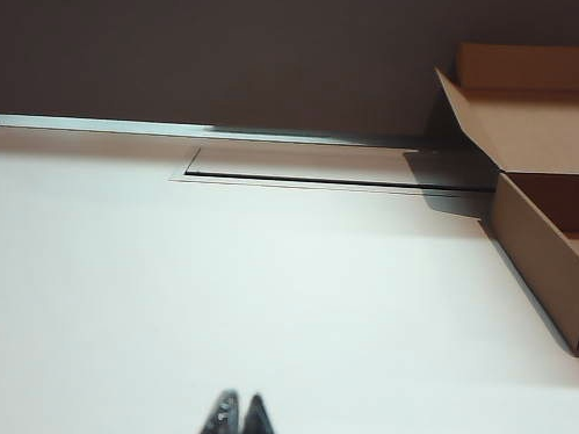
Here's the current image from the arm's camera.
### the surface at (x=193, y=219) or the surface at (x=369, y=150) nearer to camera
the surface at (x=193, y=219)

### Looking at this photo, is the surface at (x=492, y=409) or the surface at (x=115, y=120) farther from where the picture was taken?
the surface at (x=115, y=120)

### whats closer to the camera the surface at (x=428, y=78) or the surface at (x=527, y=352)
the surface at (x=527, y=352)

